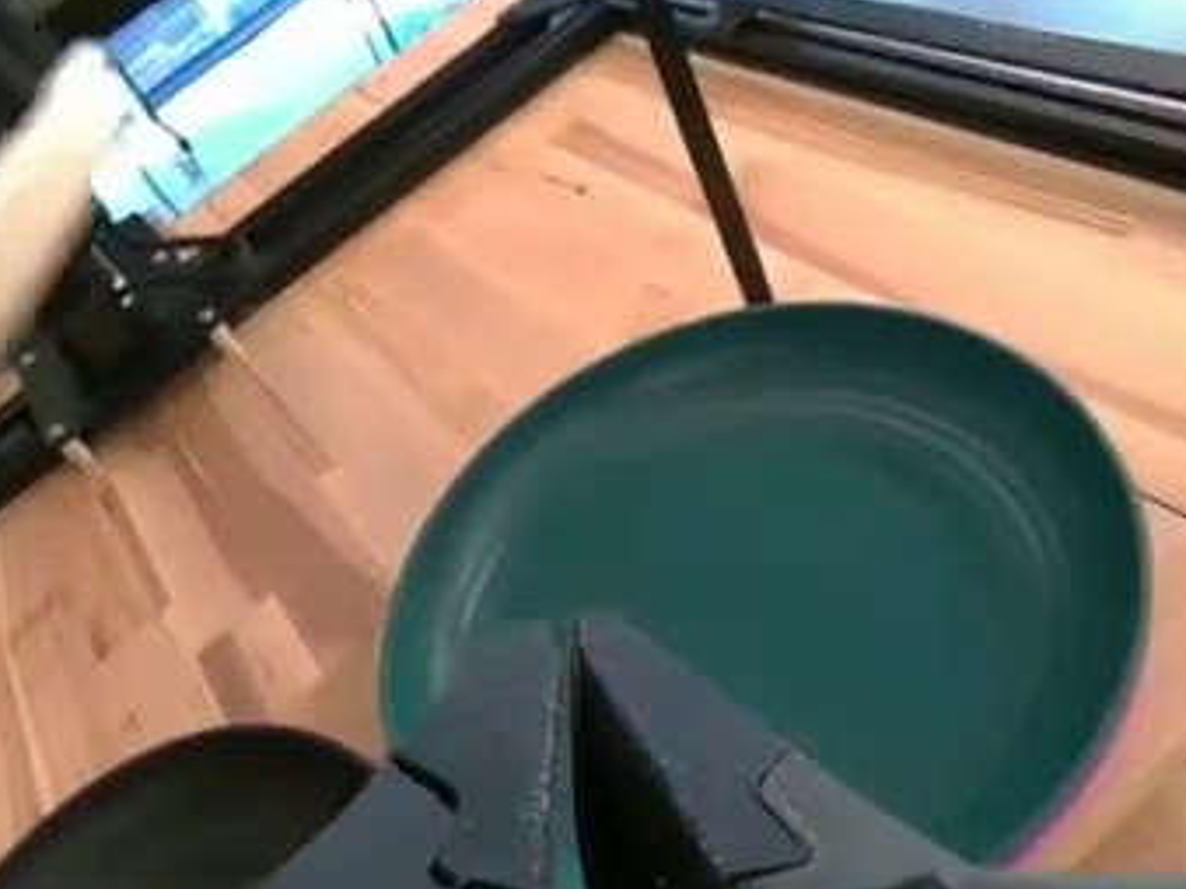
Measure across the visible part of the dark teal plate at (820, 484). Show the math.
True span: about 19.3 cm
Edge pixels: (458, 486), (1146, 629)
Span in pixels = sqrt((1146 - 458)^2 + (629 - 486)^2) = 703 px
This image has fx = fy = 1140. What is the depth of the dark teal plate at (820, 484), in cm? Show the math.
Distance = focal length * true span / span in pixels = 1140 * 19.3 / 703 = 31.3 cm
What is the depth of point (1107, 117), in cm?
44.7
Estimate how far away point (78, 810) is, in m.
0.36
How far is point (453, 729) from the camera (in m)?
0.08
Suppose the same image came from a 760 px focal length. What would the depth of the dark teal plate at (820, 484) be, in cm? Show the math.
Distance = focal length * true span / span in pixels = 760 * 19.3 / 703 = 20.9 cm
